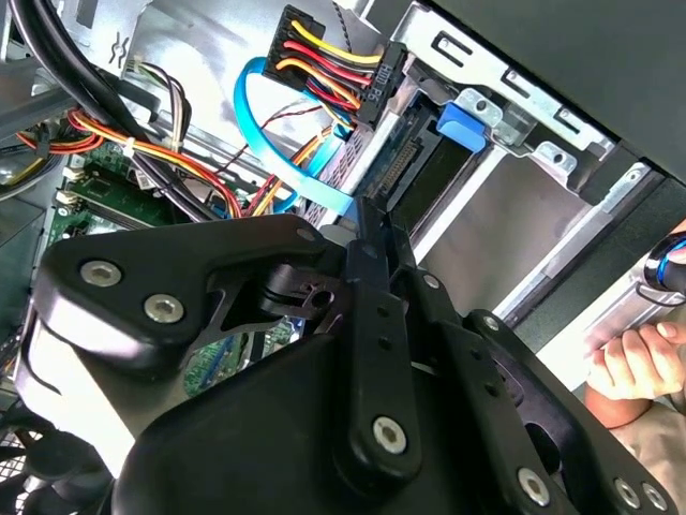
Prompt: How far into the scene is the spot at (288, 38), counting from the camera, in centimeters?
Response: It's 13.6 cm away.

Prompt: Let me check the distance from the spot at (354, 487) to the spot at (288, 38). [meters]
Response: About 0.129 m.

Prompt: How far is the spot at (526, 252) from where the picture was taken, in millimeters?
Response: It's about 184 mm away.

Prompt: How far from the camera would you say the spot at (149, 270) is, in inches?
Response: I'd say 3.1 in.

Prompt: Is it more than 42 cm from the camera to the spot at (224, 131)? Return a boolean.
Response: False

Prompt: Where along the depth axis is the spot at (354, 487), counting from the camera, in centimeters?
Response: It's about 6.1 cm away.

